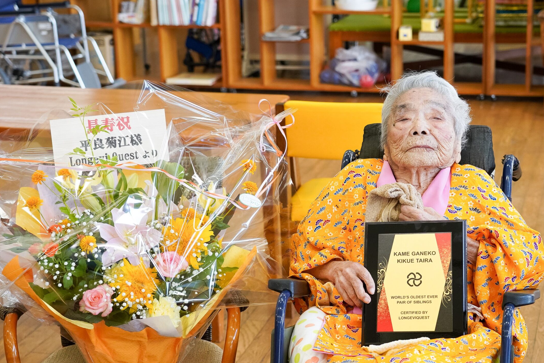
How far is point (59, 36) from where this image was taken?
6216 millimetres

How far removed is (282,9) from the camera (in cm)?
668

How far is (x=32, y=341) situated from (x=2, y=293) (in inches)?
57.2

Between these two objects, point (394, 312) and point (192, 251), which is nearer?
point (192, 251)

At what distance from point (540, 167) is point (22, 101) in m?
3.13

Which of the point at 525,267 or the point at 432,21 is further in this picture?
the point at 432,21

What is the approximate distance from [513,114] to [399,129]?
402cm

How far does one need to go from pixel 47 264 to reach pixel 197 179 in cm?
35

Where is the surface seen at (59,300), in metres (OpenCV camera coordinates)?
(-0.43, 0.24, 1.45)

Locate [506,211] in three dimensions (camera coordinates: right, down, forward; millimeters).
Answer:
(612, 79, 1866)

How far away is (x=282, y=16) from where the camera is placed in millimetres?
6718

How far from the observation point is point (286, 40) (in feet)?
20.2

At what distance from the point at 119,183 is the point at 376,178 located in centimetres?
82

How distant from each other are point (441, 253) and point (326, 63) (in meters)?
5.33

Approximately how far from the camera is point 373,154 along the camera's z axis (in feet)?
7.11

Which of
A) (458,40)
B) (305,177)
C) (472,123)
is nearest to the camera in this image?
(305,177)

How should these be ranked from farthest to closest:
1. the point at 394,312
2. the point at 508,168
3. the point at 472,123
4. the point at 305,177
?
the point at 472,123, the point at 305,177, the point at 508,168, the point at 394,312

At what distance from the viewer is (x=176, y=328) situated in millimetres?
1459

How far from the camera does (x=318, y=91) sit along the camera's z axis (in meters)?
6.56

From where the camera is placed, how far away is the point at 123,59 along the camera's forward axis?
683cm

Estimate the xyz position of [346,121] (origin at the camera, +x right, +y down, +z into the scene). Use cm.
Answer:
(27, -22, 261)

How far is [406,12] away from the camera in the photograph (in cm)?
738

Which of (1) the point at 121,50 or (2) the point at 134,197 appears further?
(1) the point at 121,50
